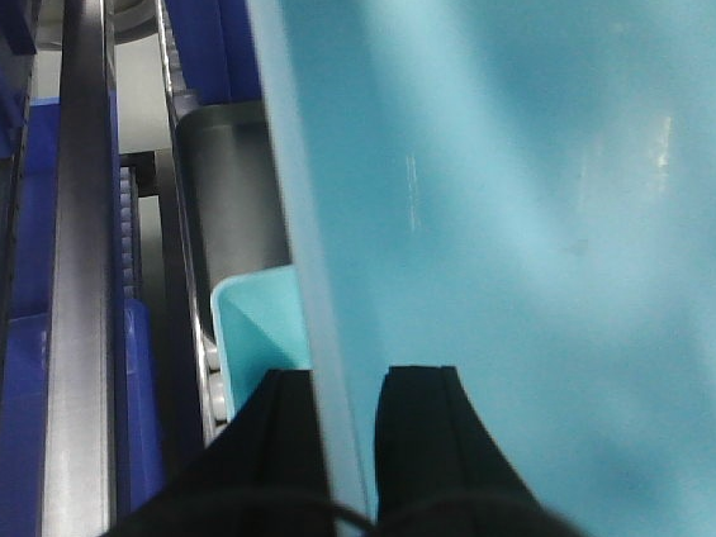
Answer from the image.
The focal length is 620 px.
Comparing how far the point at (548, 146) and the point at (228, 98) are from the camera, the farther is the point at (228, 98).
